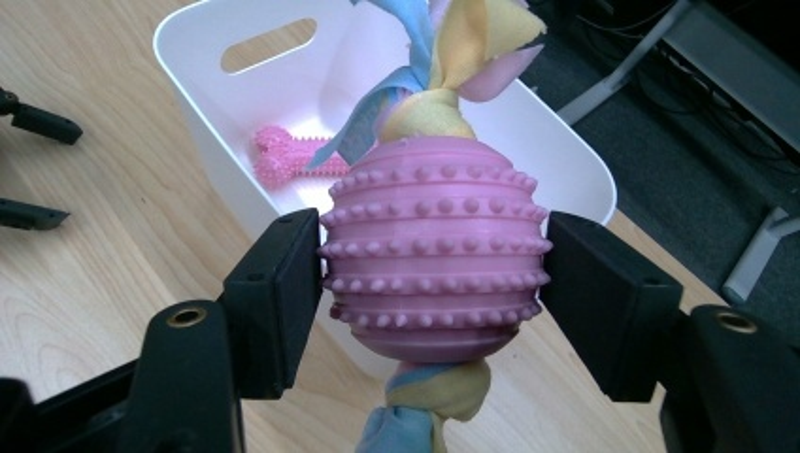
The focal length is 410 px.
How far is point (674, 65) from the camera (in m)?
1.684
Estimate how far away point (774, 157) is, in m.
1.606
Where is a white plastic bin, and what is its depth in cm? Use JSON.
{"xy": [299, 91], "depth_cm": 36.5}
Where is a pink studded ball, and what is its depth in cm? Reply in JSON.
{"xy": [434, 248], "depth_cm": 7.8}
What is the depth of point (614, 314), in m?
0.074
